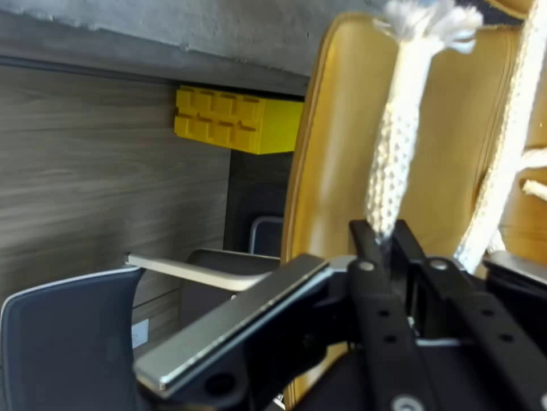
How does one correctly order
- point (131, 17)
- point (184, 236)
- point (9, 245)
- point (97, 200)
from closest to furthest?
point (131, 17)
point (9, 245)
point (97, 200)
point (184, 236)

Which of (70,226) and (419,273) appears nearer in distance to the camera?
(419,273)

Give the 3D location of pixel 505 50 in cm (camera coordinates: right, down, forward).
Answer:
(22.2, -14.9, 38.4)

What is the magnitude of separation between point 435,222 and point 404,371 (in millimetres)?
349

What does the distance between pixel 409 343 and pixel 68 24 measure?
313mm

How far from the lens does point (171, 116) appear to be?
3.987 ft

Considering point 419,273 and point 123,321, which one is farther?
point 123,321

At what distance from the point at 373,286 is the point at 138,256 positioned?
0.855 m

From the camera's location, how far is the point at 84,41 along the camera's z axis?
0.333m

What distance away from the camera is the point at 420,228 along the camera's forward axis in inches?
14.93

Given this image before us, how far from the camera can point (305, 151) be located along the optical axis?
0.825 ft

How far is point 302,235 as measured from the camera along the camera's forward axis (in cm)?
26.5

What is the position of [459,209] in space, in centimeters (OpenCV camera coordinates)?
(19.5, 0.4, 42.4)

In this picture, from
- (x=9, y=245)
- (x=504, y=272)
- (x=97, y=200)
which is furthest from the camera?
(x=97, y=200)

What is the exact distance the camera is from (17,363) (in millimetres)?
810

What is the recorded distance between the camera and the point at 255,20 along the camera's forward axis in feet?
1.437

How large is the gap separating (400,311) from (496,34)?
14.90 inches

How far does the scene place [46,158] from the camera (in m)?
0.951

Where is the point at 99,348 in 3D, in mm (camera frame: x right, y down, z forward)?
(-379, 313, 953)

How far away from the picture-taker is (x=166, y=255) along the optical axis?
1.343 meters

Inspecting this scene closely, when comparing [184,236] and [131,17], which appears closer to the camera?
[131,17]

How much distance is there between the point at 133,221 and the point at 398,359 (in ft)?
3.896

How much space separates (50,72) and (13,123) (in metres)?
0.128
